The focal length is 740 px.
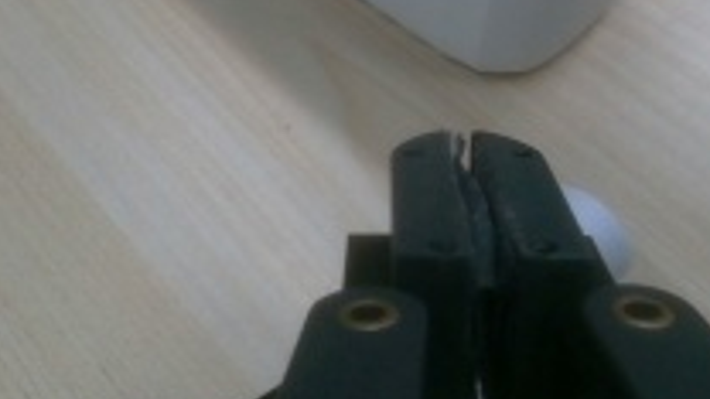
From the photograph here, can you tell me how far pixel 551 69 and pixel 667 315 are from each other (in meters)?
0.140

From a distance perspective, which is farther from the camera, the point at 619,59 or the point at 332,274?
the point at 619,59

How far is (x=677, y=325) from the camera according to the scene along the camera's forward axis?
6.8cm

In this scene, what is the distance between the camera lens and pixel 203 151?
181 millimetres

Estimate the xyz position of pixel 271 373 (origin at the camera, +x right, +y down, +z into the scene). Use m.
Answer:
(-0.017, 0.035, 0.155)

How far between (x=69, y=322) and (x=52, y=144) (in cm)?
4.6

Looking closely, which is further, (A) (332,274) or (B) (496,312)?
(A) (332,274)

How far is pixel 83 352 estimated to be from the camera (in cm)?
15.6

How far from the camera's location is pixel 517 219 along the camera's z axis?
0.273 ft

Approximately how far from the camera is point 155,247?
0.168 meters

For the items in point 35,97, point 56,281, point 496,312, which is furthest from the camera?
point 35,97

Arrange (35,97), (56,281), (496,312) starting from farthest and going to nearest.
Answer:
(35,97), (56,281), (496,312)

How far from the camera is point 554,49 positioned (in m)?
0.190

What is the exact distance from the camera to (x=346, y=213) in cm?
17.4

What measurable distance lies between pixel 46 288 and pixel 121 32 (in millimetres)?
74

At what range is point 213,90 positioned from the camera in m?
0.191

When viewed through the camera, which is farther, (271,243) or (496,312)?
(271,243)

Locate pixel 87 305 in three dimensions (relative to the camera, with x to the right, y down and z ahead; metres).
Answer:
(-0.056, 0.022, 0.161)

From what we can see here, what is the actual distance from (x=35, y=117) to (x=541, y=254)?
148mm

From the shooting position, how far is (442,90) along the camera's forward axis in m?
0.194

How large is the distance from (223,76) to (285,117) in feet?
0.069

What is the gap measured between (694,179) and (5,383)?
16.3 centimetres

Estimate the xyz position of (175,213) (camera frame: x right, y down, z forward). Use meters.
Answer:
(-0.041, 0.003, 0.173)
